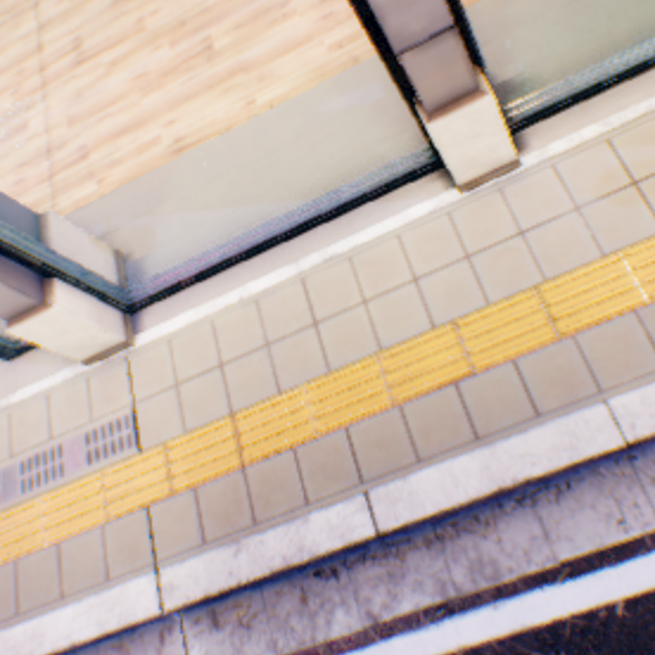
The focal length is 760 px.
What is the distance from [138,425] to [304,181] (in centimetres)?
199

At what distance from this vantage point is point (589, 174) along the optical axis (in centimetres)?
447

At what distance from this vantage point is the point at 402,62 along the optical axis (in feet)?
11.7

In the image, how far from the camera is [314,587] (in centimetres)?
464

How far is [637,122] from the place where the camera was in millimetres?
4442

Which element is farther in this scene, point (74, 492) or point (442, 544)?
point (74, 492)

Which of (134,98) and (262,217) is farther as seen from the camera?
(134,98)

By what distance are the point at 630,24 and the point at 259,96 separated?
264cm

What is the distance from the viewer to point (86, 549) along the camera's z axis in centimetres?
506

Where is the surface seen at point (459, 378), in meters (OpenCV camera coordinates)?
(0.73, 0.24, 4.44)

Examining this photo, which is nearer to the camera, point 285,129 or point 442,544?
point 442,544

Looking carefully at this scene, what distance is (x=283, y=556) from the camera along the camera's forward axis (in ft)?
15.0

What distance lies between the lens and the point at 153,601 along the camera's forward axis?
4784mm

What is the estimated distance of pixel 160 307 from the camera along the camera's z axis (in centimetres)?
540

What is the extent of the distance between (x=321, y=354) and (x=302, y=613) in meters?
1.43

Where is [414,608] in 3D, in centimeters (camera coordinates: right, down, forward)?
(45, 144, 442)

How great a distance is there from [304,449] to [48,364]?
7.17 ft

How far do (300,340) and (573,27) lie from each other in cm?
270

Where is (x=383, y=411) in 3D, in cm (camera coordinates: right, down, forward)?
(31, 44, 456)

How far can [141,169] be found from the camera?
19.3ft

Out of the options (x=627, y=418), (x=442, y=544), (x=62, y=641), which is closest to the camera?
(x=627, y=418)

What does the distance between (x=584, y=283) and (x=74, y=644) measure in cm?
369

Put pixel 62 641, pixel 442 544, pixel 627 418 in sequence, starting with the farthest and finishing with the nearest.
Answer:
pixel 62 641 → pixel 442 544 → pixel 627 418
